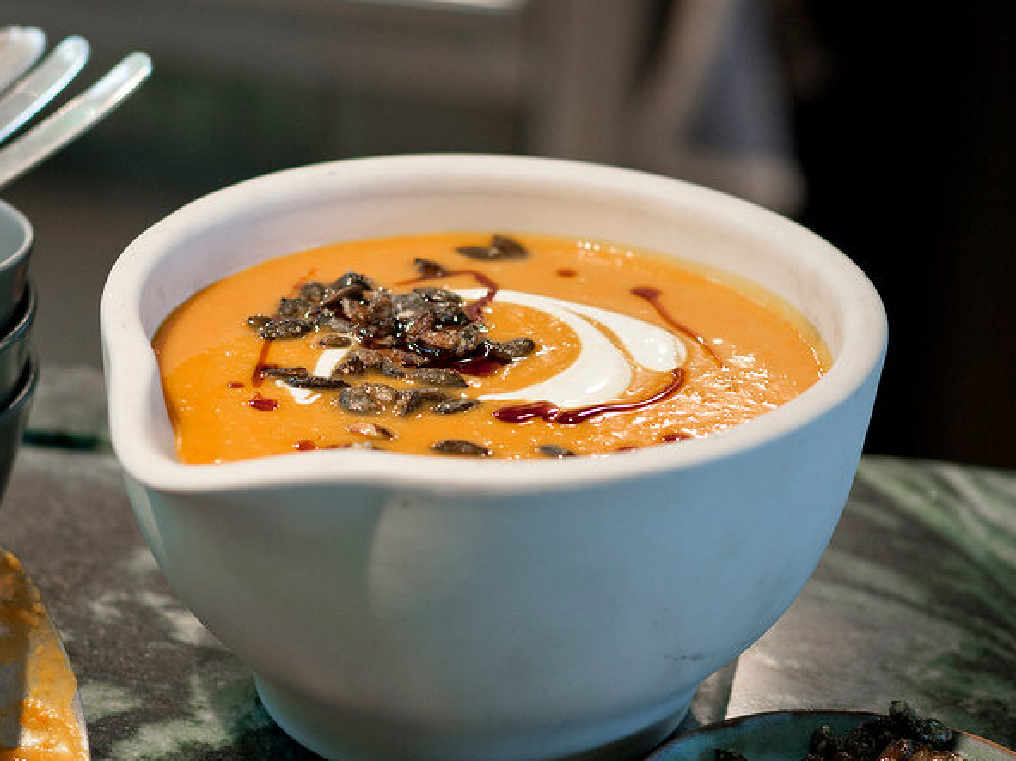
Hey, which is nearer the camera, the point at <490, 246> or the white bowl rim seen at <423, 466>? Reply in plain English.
The white bowl rim seen at <423, 466> is nearer.

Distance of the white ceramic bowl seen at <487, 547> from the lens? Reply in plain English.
About 76.2 centimeters.

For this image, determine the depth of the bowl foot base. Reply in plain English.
Roughly 81.9 centimeters.

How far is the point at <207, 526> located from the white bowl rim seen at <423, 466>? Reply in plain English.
It comes to 6.1 centimeters.

